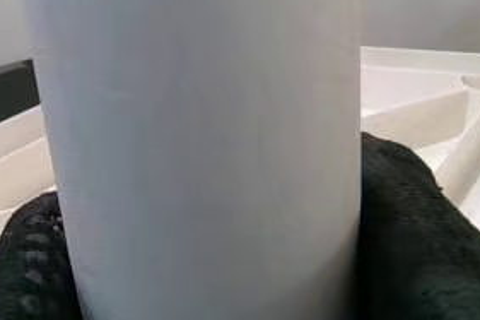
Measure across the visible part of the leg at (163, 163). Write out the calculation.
Physical size ≈ 3.0 cm
Edges: (56, 166), (360, 160)
Size in pixels = √((360 − 56)² + (166 − 160)²) = 304 px
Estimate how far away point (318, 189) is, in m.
0.065
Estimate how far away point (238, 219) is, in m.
0.063
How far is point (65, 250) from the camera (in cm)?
7.7
